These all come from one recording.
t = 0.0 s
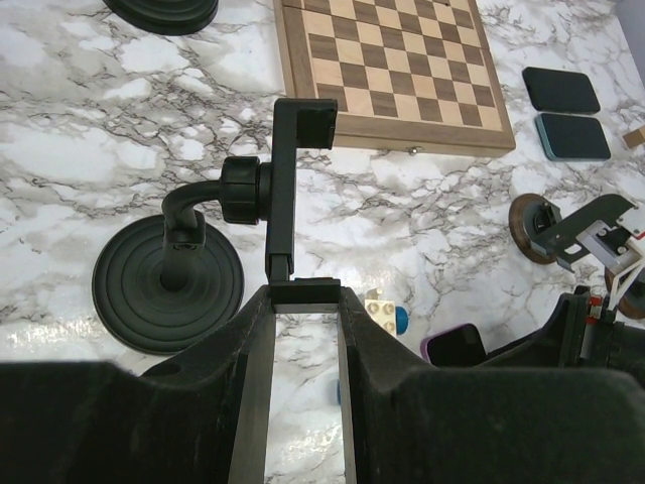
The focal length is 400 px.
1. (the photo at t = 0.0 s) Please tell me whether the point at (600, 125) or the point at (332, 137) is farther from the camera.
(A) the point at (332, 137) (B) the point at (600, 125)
(B)
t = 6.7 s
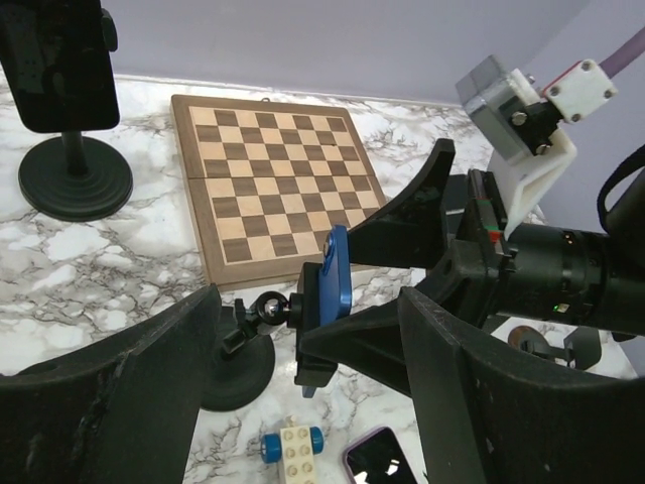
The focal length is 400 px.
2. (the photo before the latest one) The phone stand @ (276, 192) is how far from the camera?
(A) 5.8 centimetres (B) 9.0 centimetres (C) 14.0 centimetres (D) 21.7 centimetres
(C)
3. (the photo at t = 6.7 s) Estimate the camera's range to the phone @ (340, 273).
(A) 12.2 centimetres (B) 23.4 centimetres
(B)
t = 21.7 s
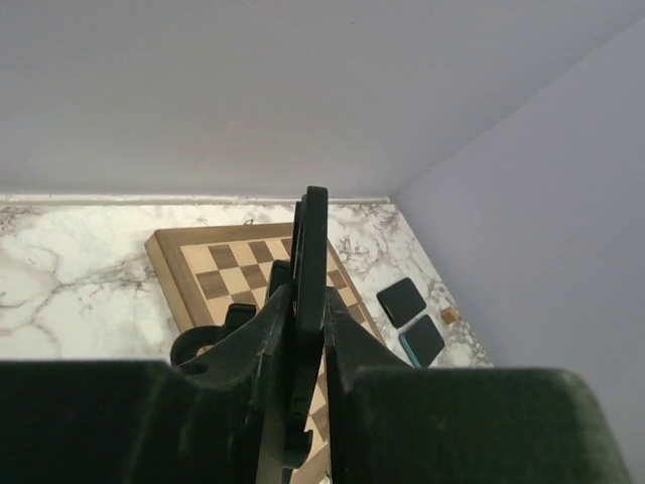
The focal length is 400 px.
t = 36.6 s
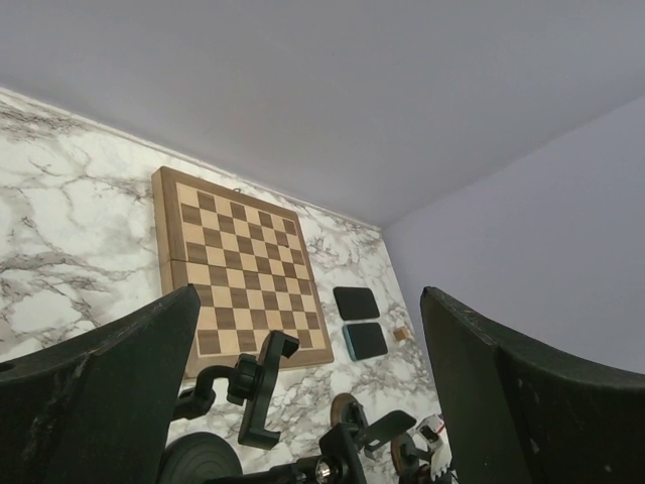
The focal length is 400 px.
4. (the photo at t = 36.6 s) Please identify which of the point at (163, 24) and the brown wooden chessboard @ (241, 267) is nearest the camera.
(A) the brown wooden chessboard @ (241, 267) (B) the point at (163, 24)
(B)
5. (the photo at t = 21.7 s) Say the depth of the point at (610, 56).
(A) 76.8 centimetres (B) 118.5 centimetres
(A)
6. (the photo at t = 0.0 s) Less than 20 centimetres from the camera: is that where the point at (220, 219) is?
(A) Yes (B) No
(B)
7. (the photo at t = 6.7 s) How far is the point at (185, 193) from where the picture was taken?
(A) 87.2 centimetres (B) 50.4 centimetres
(B)
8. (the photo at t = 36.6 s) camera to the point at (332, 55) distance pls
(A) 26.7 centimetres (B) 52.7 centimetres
(B)
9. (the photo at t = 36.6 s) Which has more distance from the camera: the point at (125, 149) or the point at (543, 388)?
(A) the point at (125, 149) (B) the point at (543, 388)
(A)
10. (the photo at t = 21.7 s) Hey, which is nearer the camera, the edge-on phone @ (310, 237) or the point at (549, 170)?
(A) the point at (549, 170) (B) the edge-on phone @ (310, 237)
(B)
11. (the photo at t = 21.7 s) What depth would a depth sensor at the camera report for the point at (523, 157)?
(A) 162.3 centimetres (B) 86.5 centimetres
(B)
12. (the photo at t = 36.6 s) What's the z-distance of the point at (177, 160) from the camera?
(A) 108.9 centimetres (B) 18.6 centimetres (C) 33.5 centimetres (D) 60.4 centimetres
(D)
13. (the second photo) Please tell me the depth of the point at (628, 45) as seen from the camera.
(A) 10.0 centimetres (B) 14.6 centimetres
(B)
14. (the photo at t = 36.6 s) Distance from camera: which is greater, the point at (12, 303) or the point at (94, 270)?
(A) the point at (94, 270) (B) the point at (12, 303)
(A)
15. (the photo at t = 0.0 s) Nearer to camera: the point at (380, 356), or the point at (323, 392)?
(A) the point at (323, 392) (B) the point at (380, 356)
(B)
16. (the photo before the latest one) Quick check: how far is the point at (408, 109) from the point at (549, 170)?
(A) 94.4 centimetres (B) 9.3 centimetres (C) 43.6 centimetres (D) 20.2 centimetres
(C)
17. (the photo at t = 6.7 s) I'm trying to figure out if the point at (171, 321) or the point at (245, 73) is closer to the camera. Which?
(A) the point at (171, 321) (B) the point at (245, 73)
(A)
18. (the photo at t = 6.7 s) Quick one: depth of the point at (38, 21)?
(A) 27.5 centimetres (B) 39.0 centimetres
(A)
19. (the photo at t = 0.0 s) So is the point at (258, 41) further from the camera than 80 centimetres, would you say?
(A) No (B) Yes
(A)
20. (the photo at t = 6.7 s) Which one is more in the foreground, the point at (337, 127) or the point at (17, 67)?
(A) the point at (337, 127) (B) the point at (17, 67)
(B)
